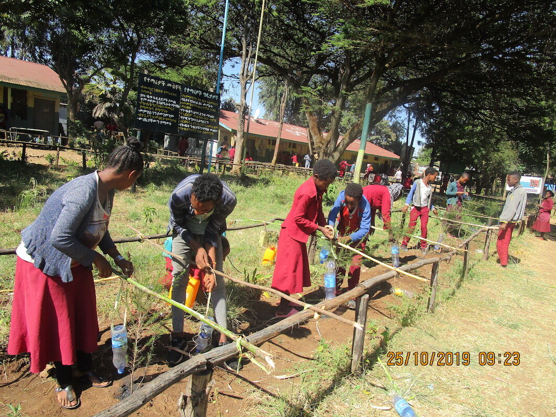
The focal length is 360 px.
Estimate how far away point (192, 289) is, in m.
3.477
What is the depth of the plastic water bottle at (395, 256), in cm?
529.3
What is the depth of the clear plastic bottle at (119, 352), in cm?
241.4
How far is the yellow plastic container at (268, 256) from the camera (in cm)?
531.2
